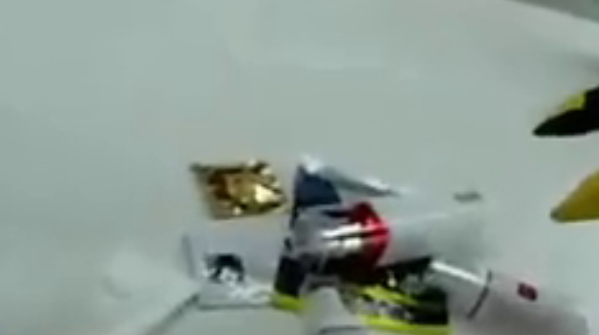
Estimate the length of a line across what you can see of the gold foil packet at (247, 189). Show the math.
Actual span: about 6.0 cm
Edge pixels: (204, 192), (281, 188)
Apparent span = sqrt((281 - 204)^2 + (192 - 188)^2) = 77 px
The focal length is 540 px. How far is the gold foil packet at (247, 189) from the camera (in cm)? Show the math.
Depth = focal length * actual span / apparent span = 540 * 6.0 / 77 = 42.1 cm
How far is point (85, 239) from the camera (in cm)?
31.9
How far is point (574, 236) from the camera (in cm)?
46.4
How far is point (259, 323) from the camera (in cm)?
30.1
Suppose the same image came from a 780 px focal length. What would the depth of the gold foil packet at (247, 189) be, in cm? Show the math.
Depth = focal length * actual span / apparent span = 780 * 6.0 / 77 = 60.8 cm
